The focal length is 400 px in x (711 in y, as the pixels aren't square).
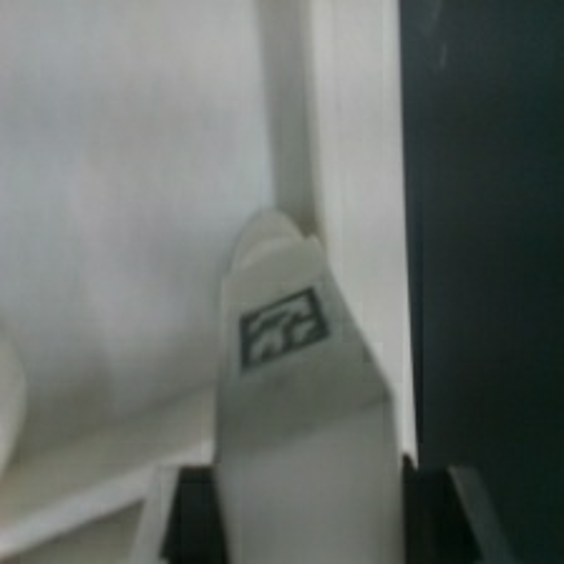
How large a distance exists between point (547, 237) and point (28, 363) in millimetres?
210

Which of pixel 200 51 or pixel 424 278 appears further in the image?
pixel 424 278

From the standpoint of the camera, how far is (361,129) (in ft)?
0.408

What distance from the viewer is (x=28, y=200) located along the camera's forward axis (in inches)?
5.66

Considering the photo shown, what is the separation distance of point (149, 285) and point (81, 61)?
0.050 m

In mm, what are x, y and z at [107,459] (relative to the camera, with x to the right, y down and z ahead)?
(-72, 41, 160)

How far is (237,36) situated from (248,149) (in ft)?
0.074

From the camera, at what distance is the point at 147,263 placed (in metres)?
0.151

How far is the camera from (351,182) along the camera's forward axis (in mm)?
127

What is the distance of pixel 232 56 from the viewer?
143 millimetres

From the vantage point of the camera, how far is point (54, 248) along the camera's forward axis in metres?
0.147

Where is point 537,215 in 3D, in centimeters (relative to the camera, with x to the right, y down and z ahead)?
(10.4, -1.4, 16.5)

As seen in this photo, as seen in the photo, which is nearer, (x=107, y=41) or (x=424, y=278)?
(x=107, y=41)

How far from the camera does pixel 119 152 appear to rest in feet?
0.473

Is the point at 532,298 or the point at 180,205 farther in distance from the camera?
the point at 532,298

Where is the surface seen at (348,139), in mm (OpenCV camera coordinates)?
(20, -24, 125)

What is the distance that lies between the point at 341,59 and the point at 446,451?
114mm

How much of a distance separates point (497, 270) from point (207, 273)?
0.391 feet

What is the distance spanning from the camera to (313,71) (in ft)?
0.400

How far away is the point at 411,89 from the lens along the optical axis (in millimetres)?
152

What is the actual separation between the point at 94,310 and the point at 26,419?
1.48 inches
